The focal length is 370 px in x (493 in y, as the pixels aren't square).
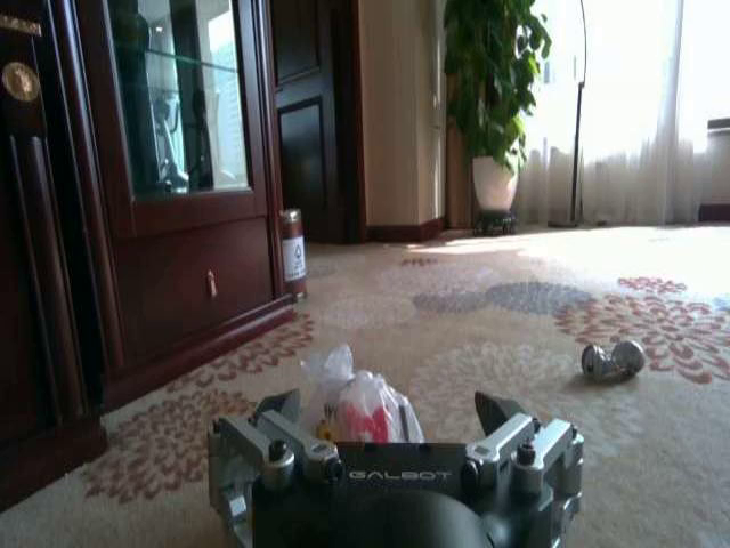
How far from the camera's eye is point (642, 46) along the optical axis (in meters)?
2.547

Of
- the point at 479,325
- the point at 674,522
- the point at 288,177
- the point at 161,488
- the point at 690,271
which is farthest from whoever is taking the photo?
the point at 288,177

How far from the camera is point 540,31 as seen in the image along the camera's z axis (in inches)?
93.75

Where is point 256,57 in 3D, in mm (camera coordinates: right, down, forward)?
(-334, -488, 1097)

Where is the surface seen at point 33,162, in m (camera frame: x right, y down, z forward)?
(-0.537, -0.137, 0.593)

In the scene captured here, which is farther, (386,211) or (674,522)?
(386,211)

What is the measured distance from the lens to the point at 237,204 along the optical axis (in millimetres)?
1092

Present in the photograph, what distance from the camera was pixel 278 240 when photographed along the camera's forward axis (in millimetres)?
1226

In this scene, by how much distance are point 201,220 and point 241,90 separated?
31.3 centimetres

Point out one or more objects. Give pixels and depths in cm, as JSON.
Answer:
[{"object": "dark wooden cabinet", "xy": [126, 194], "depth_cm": 83.5}]

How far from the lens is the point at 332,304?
4.529 ft

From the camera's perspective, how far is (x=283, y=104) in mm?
2799

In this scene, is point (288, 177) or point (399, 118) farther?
point (288, 177)

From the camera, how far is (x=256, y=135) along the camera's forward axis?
112.9 cm

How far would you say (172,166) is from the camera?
981mm

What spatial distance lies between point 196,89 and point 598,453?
115.0 centimetres

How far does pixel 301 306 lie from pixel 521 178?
2.312 m

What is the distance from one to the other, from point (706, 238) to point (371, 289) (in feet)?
6.242
